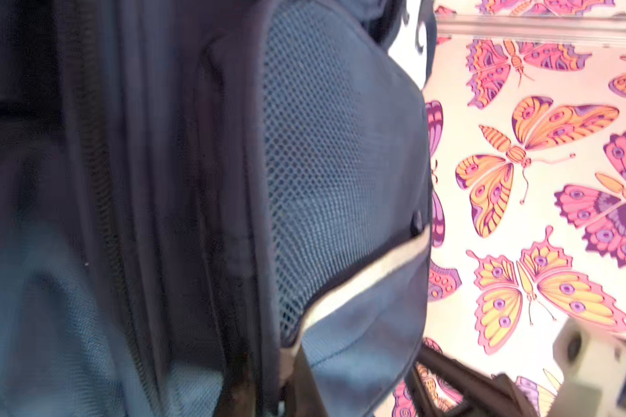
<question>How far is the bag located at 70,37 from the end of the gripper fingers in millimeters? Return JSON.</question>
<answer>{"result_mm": 95}</answer>
